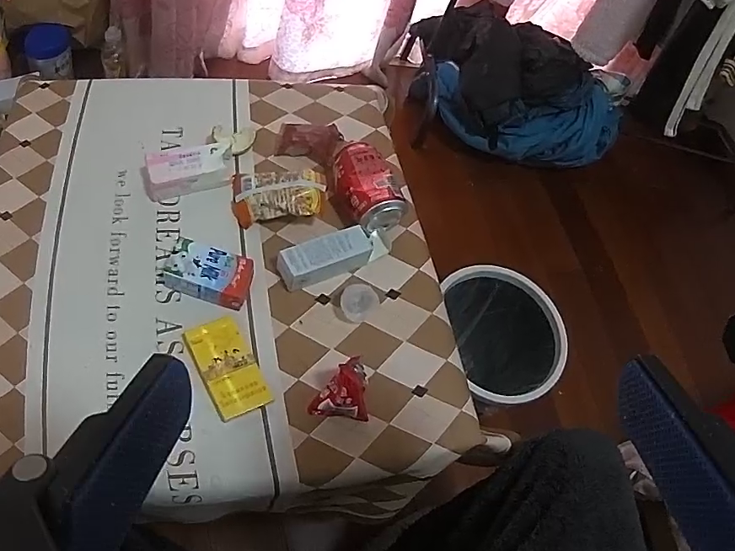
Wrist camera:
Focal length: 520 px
Across the image, toward the round white-rimmed trash bin located at [507, 324], which way does the red can located at [372, 199] need to go? Left or right?
Right.

Moving the red can located at [372, 199] toward the round white-rimmed trash bin located at [507, 324]: up or down, as seen in the picture?
Down.

Is the red can located at [372, 199] less than 0.034 m wide from edge to edge? (yes/no)
No.

Measured from the camera, is the red can located at [372, 199] farther or closer than the round white-rimmed trash bin located at [507, 324]?
Closer.

